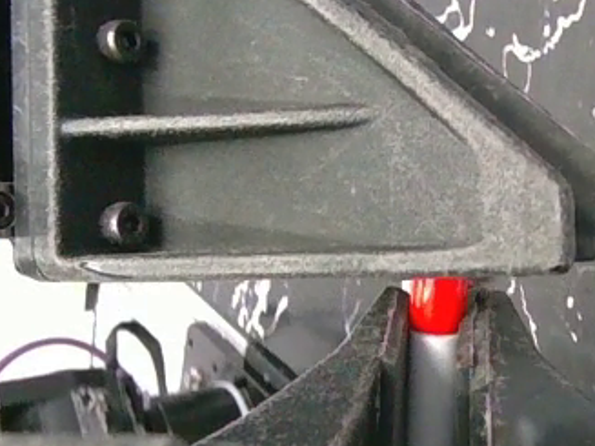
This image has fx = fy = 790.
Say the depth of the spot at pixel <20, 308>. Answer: 75.2 cm
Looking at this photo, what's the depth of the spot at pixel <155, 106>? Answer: 13.9 cm
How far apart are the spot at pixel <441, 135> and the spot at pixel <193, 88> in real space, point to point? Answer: 4.5 cm
